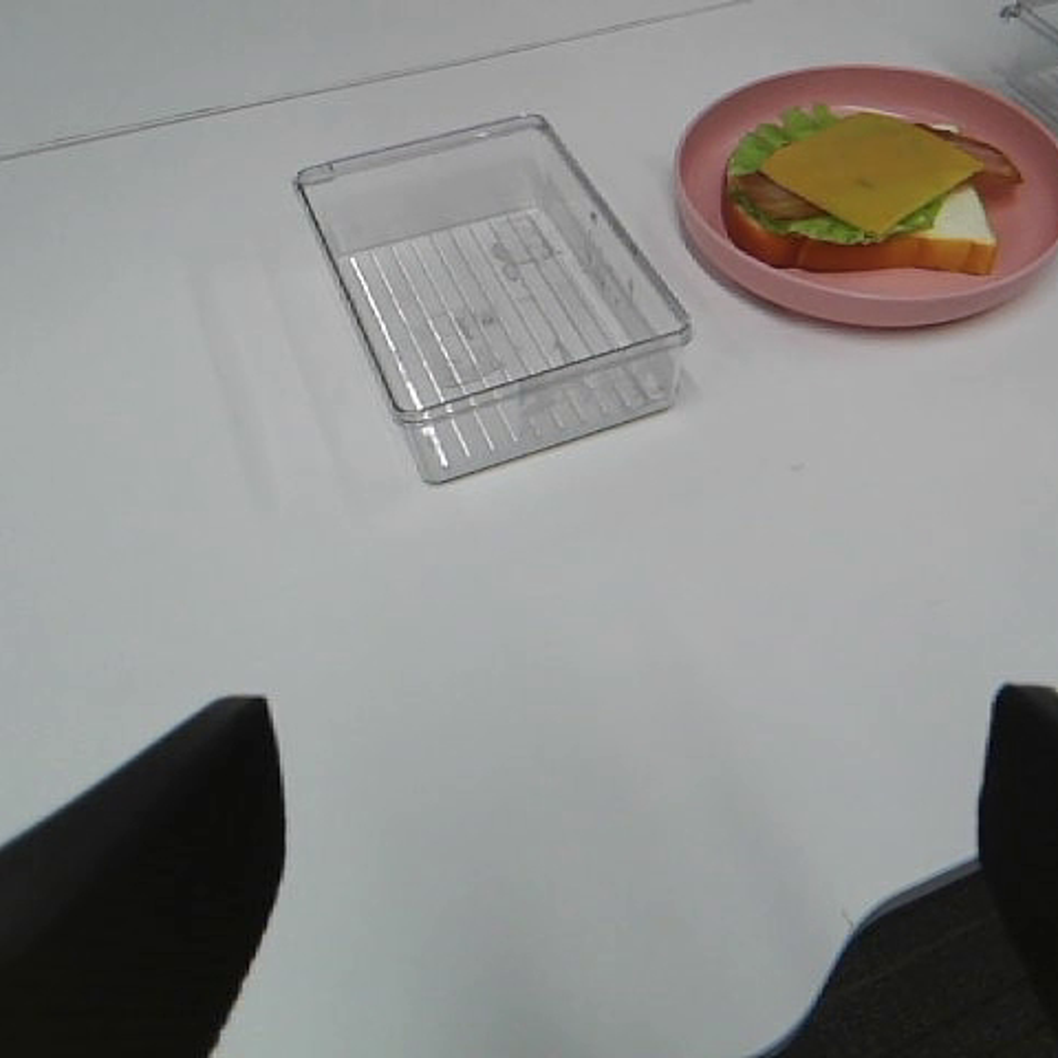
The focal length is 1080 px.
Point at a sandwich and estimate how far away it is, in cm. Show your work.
Position in the image: (865, 188)
Edges: (725, 176), (985, 210)
Size in pixels = sqrt((985 - 725)^2 + (210 - 176)^2) = 262 px
Actual size ≈ 13.5 cm
Depth = focal length * actual size / size in pixels = 1080 * 13.5 / 262 = 55.6 cm
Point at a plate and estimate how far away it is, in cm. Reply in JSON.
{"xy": [1032, 214], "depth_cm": 57.2}
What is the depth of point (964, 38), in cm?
72.4
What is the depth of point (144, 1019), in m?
0.089
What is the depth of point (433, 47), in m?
0.719
